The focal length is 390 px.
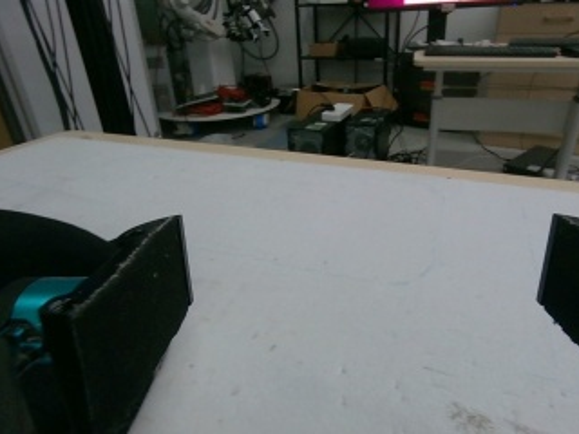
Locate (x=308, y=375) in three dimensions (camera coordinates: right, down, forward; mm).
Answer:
(10, 82, 204)

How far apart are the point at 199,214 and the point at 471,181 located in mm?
278

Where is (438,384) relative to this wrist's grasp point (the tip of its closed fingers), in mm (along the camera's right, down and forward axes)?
(57, 78, 80)

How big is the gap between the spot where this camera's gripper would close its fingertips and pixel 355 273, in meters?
0.171

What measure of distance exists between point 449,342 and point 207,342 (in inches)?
5.43

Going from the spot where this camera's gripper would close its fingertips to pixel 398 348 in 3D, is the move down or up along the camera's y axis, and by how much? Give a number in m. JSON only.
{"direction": "down", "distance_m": 0.067}

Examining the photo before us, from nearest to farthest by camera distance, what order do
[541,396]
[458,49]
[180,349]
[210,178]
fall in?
[541,396] → [180,349] → [210,178] → [458,49]

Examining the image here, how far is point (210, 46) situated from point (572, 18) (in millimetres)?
2288

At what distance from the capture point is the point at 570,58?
1209 mm

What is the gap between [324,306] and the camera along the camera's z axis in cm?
25.0

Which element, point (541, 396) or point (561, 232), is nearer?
point (561, 232)

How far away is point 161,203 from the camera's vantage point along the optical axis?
0.404m

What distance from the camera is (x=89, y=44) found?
134.8cm

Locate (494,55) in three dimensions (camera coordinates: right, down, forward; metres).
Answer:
(0.722, -0.570, 1.318)

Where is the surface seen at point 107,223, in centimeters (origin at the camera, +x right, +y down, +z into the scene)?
(-16.5, 0.6, 37.3)

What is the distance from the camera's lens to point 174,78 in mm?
3028

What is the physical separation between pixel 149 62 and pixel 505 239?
3023 millimetres

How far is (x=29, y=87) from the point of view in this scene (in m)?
1.719

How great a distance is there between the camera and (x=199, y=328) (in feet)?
0.795

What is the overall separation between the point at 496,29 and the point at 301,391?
252.0 cm

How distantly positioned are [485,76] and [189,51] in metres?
2.084

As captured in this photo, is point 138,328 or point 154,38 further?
point 154,38

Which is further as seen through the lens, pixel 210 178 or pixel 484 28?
pixel 484 28

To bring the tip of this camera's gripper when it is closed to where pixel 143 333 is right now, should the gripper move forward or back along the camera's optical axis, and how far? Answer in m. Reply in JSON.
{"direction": "back", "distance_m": 0.035}

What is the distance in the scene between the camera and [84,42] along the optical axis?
1.348 metres

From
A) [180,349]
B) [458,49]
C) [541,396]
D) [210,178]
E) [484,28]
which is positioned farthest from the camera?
[484,28]

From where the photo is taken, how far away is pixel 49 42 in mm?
1251
